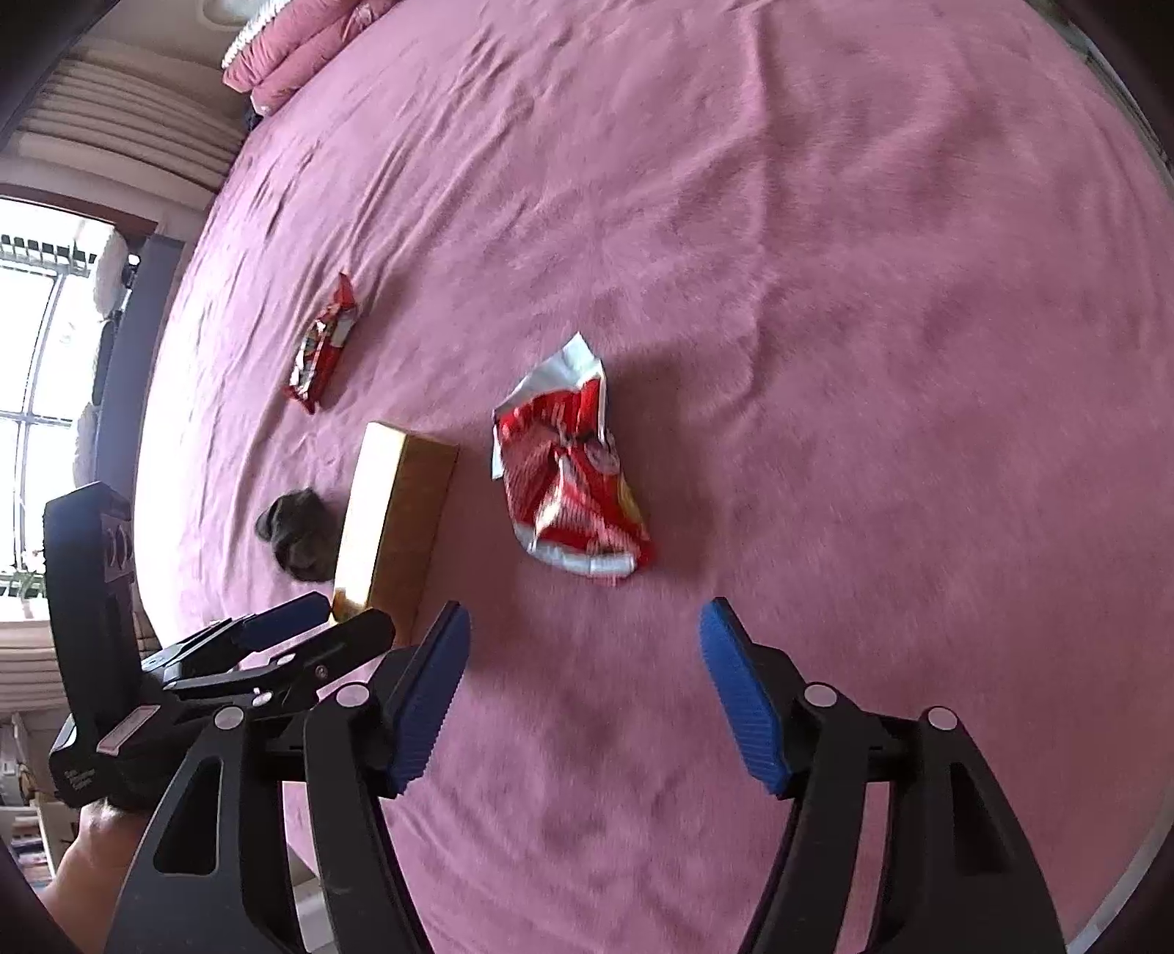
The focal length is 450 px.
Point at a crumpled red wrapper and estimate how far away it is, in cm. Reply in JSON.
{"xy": [573, 478], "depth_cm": 17.0}
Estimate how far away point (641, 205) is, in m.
0.186
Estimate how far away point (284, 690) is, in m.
0.106
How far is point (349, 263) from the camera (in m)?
0.299
